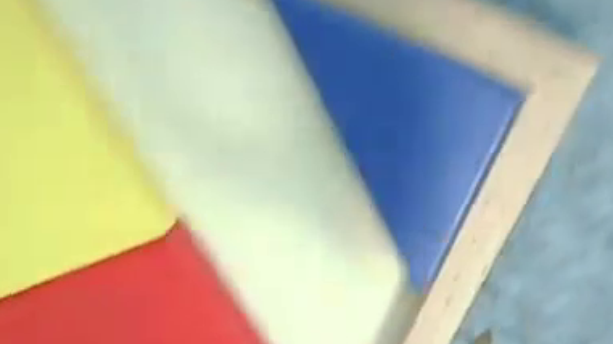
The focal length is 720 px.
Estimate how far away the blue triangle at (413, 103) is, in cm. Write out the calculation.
Physical size ~ 2.7 cm
Opposite edges: (343, 138), (477, 72)
Size in the image = sqrt((477 - 343)**2 + (138 - 72)**2) = 149 px
Distance = focal length * physical size / size in the image = 720 * 2.7 / 149 = 13.0 cm
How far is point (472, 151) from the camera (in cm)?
13.6
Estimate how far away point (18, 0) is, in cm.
12.2
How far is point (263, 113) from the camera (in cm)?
13.8
